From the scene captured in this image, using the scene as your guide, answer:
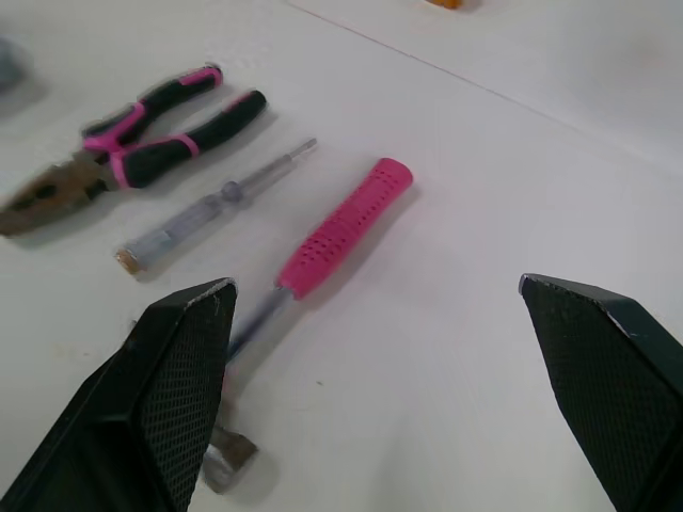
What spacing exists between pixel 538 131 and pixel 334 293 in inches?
7.55

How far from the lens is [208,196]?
0.211 meters

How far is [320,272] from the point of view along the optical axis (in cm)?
19.1

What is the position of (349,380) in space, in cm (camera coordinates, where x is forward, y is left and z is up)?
(17.2, -0.2, -5.1)

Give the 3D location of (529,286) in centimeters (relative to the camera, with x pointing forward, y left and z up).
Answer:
(9.6, -4.3, -0.7)

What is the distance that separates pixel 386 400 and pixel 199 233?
11.7 centimetres

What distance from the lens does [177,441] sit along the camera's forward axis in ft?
0.218

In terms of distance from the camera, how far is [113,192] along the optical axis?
20.9cm

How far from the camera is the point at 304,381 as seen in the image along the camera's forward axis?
0.555 ft

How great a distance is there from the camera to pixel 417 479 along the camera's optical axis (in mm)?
155

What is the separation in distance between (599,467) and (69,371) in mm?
177

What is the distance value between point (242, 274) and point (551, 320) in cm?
13.8

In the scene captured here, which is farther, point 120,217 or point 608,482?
point 120,217

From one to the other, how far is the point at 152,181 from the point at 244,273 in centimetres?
7.3

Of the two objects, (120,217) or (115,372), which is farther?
(120,217)

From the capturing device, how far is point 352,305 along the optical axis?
7.46 inches

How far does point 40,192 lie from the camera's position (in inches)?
7.59

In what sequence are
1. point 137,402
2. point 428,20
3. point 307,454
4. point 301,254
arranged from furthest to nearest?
1. point 428,20
2. point 301,254
3. point 307,454
4. point 137,402

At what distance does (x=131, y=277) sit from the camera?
0.610 feet

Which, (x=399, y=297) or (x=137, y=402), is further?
(x=399, y=297)

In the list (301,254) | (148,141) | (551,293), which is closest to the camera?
(551,293)

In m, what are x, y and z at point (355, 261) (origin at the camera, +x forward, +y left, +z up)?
(0.202, -0.005, -0.003)
